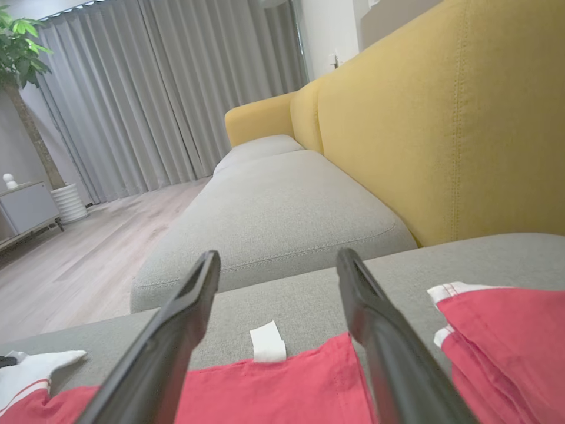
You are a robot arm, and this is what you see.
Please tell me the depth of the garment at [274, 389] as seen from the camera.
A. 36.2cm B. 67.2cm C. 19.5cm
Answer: C
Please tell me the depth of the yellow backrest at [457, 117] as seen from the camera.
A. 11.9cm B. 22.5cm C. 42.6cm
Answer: C
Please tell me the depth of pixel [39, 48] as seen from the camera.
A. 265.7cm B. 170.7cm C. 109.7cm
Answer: A
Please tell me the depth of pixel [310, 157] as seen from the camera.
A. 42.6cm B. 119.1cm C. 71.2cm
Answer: B
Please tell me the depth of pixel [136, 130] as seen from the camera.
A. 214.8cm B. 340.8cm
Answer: B
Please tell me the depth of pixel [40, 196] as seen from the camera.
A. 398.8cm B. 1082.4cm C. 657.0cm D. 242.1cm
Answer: D
